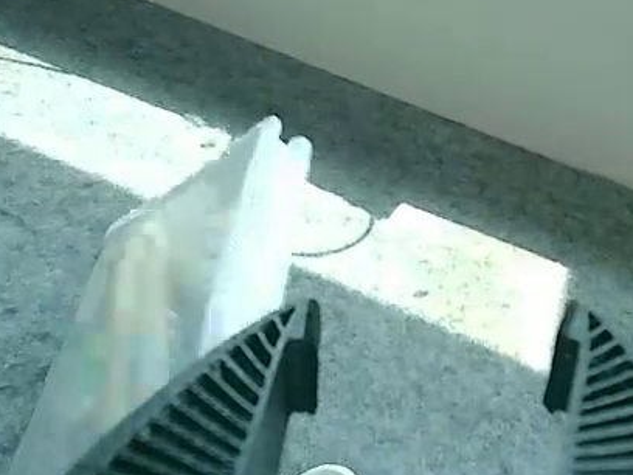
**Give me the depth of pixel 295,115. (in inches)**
Roughly 18.4 in from the viewpoint.

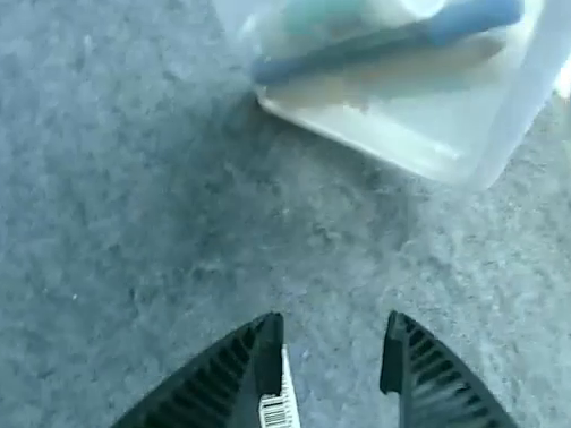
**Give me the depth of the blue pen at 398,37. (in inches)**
Roughly 6.1 in from the viewpoint.

